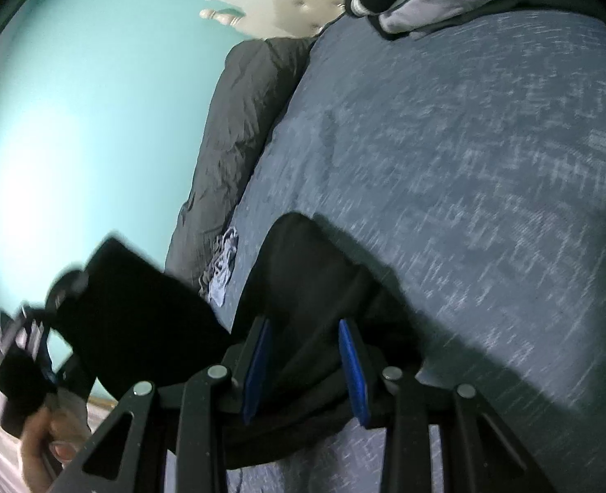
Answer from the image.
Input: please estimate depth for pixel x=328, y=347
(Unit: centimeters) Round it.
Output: 15 centimeters
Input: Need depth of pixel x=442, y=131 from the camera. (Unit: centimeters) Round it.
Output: 15 centimeters
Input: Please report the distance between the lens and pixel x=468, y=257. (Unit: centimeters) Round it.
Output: 11 centimeters
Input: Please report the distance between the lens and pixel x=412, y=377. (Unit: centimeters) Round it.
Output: 7 centimeters
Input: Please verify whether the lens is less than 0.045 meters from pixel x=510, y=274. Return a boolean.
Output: False
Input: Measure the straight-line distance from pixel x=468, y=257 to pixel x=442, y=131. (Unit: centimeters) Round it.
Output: 10 centimeters
